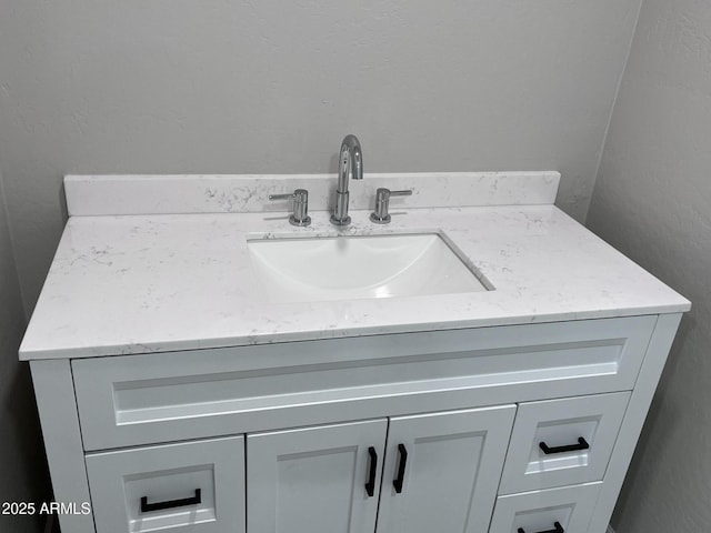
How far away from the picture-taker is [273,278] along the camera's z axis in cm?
132

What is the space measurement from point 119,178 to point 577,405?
3.61ft

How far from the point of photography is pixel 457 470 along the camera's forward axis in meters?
1.24

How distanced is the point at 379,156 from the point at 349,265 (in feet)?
0.94

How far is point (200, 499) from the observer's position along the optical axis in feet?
3.64

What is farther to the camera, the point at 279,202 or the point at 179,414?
the point at 279,202

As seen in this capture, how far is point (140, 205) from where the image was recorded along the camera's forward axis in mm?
1367

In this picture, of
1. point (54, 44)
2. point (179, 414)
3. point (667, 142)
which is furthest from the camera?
point (667, 142)

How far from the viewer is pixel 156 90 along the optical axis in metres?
1.29

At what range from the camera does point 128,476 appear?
3.45ft

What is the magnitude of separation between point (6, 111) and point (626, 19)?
4.69 ft

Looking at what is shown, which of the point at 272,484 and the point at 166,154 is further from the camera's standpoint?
the point at 166,154

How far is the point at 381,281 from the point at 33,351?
0.74 metres

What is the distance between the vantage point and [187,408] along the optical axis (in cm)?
103

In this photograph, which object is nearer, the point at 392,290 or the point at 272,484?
the point at 272,484

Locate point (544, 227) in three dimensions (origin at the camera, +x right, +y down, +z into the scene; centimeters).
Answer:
(47, -10, 150)

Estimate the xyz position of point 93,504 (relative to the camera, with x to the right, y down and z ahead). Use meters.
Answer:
(-0.46, 0.42, 1.05)

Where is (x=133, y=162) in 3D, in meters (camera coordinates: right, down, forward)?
(-0.49, -0.23, 1.34)

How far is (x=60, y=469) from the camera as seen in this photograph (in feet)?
3.30

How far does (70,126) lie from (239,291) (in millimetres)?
548

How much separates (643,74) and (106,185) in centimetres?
130

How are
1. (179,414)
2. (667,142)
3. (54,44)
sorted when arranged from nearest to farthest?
(179,414) → (54,44) → (667,142)

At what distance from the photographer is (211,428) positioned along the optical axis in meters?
1.04
